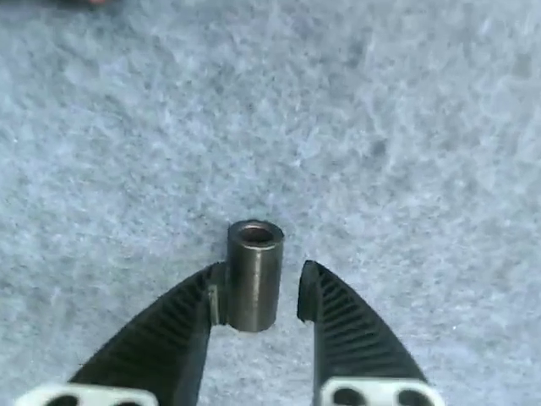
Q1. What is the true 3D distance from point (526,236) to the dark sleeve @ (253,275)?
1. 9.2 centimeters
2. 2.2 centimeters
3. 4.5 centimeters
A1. 1

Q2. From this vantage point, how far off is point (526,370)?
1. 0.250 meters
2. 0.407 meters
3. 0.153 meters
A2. 3

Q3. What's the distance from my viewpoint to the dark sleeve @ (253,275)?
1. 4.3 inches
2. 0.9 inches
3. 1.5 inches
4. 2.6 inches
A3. 1

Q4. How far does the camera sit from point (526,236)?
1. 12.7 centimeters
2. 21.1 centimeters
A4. 1

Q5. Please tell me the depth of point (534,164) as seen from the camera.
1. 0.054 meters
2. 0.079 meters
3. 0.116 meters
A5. 3

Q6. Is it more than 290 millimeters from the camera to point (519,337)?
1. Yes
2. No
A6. 2

